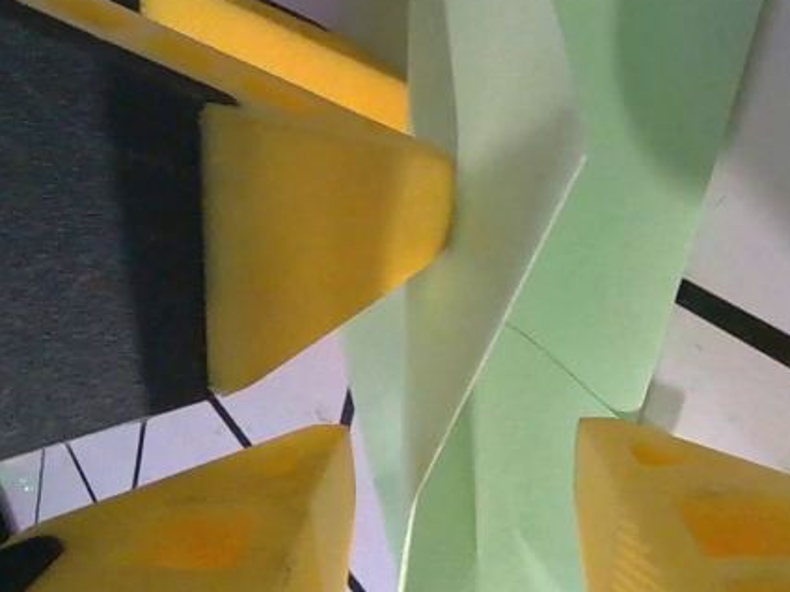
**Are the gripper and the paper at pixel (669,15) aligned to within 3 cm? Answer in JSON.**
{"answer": false}

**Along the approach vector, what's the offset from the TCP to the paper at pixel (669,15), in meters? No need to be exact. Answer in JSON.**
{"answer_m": 0.04}

